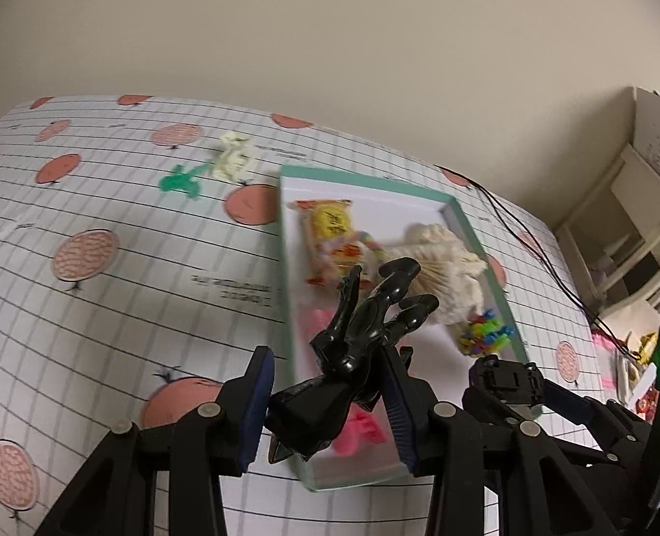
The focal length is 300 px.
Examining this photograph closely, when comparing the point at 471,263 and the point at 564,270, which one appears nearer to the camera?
the point at 471,263

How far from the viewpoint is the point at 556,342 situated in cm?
31.1

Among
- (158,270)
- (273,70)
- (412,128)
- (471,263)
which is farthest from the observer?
(412,128)

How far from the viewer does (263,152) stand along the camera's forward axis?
35.1 centimetres

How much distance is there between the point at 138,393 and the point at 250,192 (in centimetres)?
22.3

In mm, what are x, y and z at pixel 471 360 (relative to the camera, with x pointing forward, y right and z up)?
(251, 136, -87)

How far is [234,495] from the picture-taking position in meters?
0.140

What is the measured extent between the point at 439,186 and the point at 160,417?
1.483 ft

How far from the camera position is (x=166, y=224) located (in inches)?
9.71

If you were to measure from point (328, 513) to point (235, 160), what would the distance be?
0.322 metres

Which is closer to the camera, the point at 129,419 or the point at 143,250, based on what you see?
the point at 129,419

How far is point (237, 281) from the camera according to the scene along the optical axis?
9.26 inches

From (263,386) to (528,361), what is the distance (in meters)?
0.263

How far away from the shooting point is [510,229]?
0.423m

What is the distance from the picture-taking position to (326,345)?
0.107 m

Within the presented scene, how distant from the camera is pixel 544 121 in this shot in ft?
1.317

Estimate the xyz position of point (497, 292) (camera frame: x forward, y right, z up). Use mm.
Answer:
(286, 182, -25)

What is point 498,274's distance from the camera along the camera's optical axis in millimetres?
346

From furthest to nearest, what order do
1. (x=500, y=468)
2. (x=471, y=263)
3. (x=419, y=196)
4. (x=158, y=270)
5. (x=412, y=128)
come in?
(x=412, y=128) > (x=419, y=196) > (x=471, y=263) > (x=158, y=270) > (x=500, y=468)

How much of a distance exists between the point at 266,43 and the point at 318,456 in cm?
53.8

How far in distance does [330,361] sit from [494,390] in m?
0.121

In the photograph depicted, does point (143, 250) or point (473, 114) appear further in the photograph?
point (473, 114)

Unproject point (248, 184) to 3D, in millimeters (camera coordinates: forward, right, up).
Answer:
(309, -88, 92)
